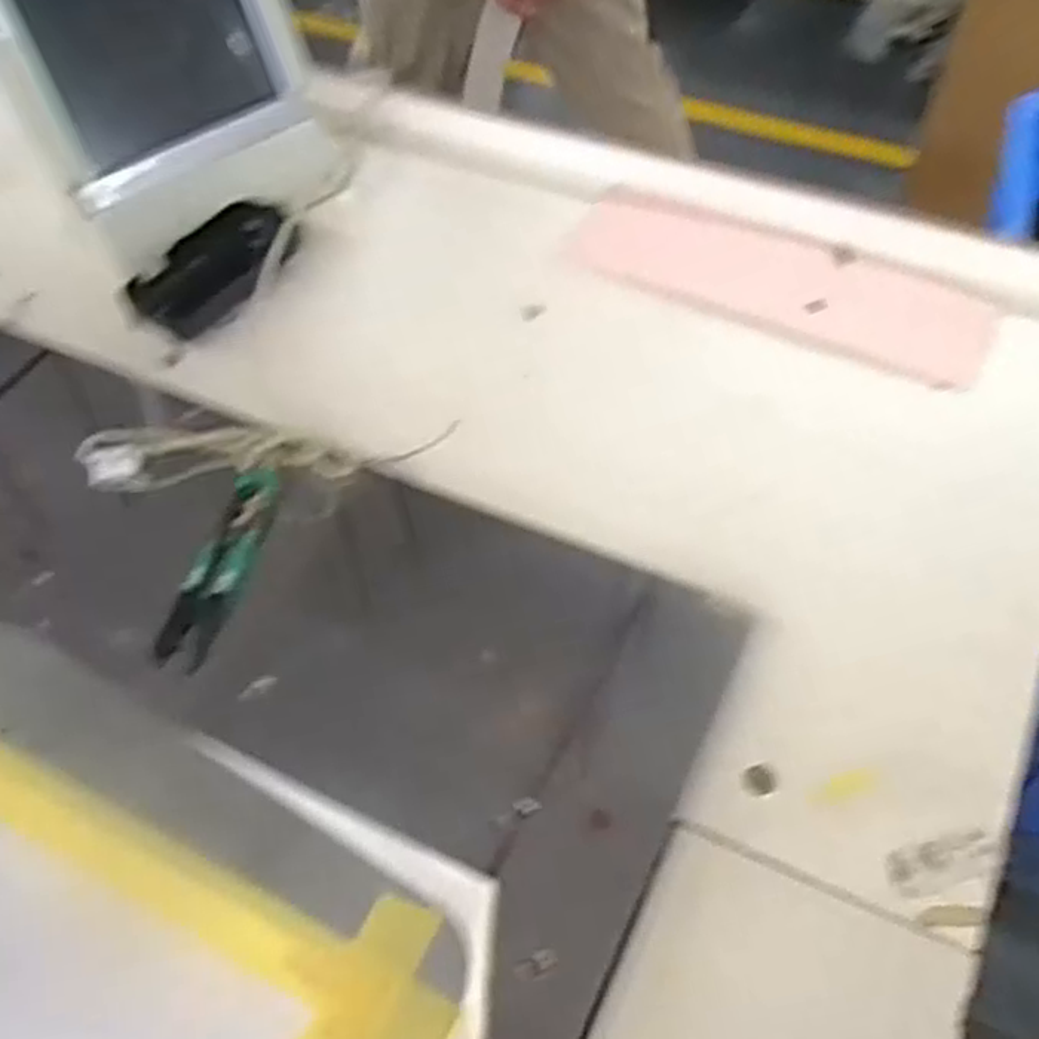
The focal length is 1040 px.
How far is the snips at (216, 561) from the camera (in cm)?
46.1
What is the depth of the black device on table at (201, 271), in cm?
58.9
